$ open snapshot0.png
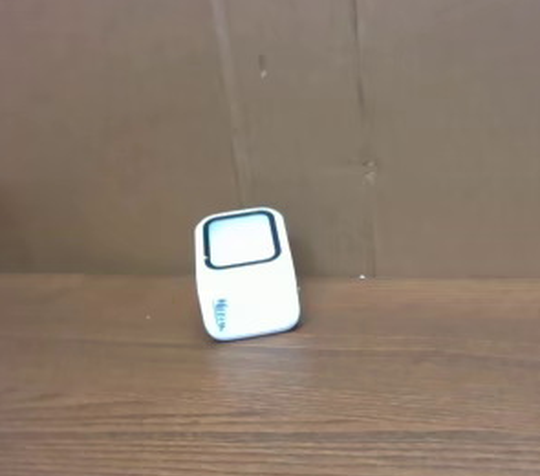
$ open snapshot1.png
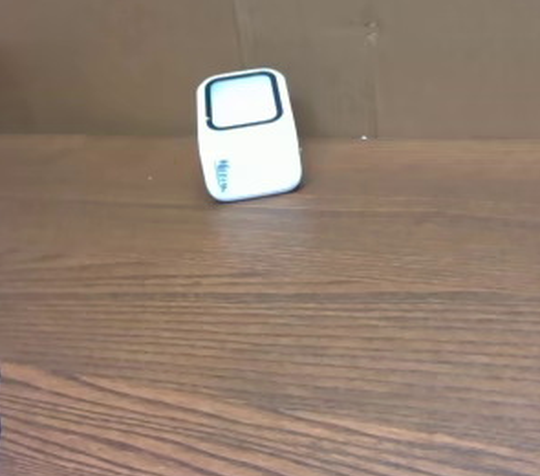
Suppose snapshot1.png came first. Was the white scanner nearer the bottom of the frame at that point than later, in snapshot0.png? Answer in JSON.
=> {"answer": "no"}
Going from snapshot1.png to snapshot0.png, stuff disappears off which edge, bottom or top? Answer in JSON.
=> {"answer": "bottom"}
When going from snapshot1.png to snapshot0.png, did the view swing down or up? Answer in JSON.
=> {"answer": "up"}
